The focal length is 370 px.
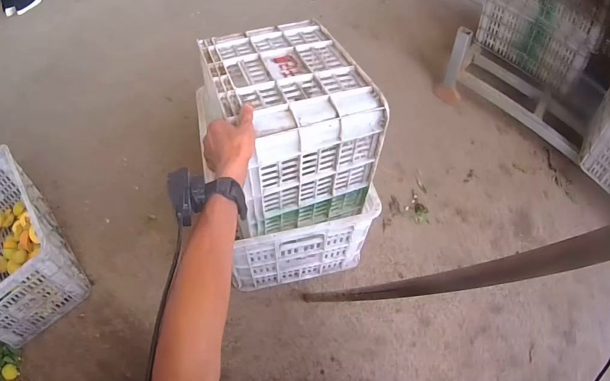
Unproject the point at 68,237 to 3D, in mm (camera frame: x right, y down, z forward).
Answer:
(-747, 157, 992)

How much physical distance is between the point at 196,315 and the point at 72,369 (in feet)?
2.499

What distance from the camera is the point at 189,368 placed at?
282 mm

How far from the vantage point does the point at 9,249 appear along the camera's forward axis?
89.4cm

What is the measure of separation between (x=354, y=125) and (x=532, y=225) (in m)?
0.854

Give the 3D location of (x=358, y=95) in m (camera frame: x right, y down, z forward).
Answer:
(0.093, -0.158, 0.607)

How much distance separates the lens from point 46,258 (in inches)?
27.38

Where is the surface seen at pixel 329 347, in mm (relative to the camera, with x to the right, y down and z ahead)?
(68, 374, 827)

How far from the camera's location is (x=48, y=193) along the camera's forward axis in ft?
3.519

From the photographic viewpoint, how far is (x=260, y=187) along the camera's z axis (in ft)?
2.034

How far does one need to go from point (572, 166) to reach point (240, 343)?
134.5 centimetres

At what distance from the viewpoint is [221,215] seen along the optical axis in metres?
0.404

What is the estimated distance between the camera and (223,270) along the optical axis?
0.378m

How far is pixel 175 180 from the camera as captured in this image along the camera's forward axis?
421mm

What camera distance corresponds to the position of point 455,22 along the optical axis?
73.76 inches
